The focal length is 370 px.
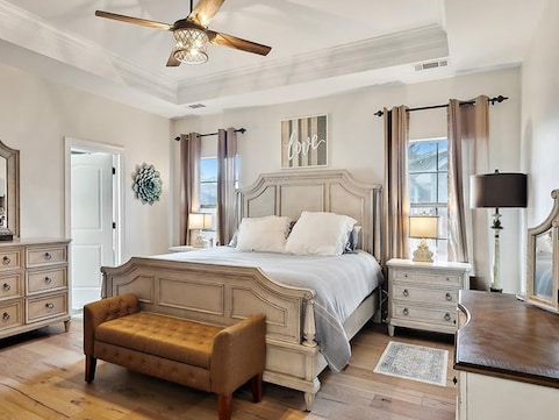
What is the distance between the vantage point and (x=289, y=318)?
2.37 m

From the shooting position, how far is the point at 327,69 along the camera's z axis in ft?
13.4

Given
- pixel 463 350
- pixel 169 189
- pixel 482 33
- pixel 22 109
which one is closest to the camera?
pixel 463 350

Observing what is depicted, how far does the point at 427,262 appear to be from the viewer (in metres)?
3.79

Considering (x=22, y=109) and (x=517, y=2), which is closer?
(x=517, y=2)

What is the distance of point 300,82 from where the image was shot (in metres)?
4.22

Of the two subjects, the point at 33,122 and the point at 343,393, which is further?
the point at 33,122

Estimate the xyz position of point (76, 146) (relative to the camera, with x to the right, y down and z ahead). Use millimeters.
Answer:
(-2414, -755, 4352)

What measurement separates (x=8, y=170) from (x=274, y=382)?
132 inches

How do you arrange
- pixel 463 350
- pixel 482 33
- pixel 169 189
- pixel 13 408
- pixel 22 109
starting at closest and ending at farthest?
pixel 463 350
pixel 13 408
pixel 482 33
pixel 22 109
pixel 169 189

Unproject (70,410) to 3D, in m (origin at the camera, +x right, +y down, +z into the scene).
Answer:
(-1.31, 1.25, 2.25)

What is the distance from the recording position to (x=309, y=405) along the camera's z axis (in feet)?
7.59

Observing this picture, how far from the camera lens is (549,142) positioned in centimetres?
249

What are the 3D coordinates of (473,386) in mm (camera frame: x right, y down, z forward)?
(656, 601, 1289)

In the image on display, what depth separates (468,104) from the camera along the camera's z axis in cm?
391

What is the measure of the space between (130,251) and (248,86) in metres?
2.71

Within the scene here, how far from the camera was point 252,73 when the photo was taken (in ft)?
14.7

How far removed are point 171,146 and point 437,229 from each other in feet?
13.1

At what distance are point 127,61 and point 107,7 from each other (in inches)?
44.9

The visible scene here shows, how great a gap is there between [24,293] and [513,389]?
149 inches

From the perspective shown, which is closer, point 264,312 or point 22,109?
point 264,312

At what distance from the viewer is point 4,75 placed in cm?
364

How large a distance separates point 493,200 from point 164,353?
2712mm
